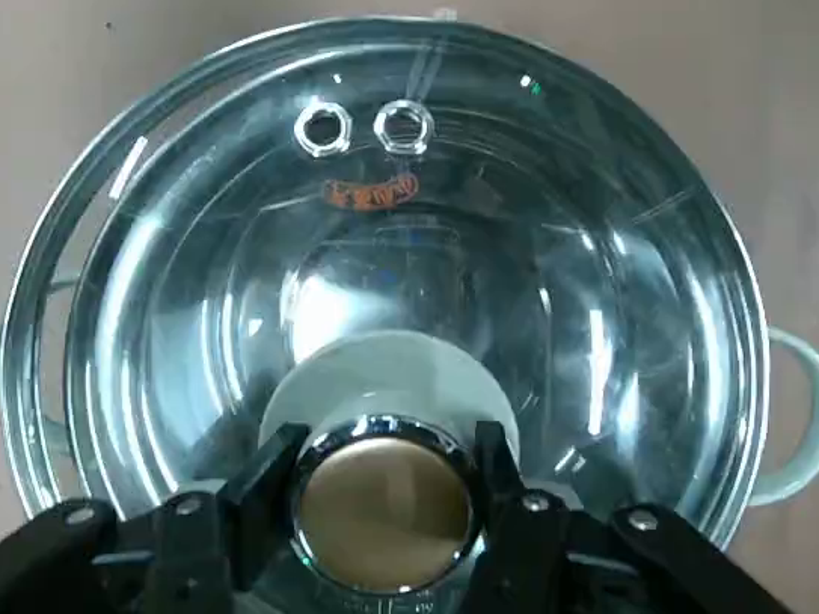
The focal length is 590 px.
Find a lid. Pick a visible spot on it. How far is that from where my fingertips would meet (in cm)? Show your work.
Where the fingertips would meet: at (392, 450), depth: about 15.6 cm
Lid: at (338, 180), depth: about 21.8 cm
Forward = object depth - fingertip depth = 21.8 - 15.6 = 6.2 cm
Right of the fingertips: about -2.3 cm
Down from the fingertips: about -8.0 cm
Total distance = sqrt(forward^2 + right^2 + down^2) = sqrt(6.2^2 + (-2.3)^2 + (-8.0)^2) = 10.4 cm
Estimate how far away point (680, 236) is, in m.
0.193
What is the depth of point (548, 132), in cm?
19.8
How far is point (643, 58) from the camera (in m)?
0.315
